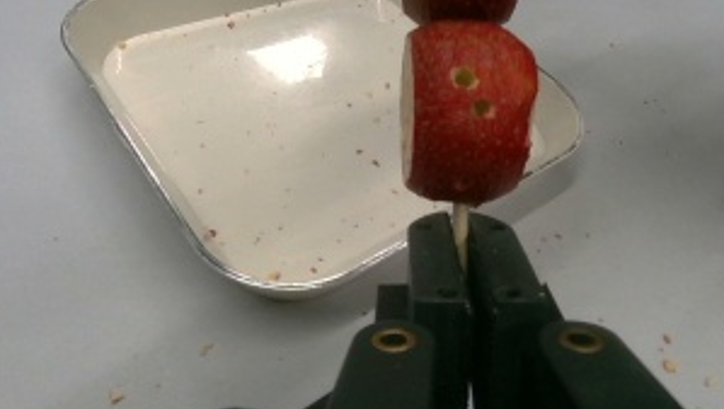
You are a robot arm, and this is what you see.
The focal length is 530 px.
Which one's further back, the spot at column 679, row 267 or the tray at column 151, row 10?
The tray at column 151, row 10.

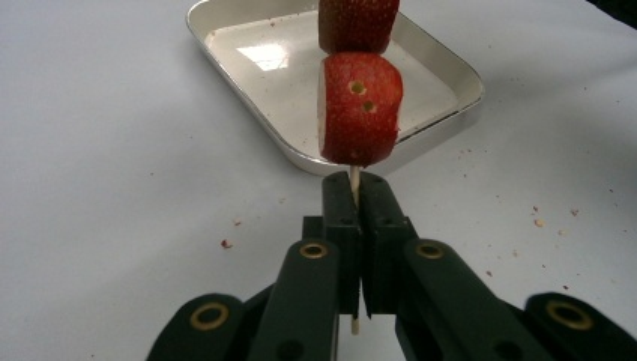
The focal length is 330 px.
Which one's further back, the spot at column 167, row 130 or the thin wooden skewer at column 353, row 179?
The spot at column 167, row 130.

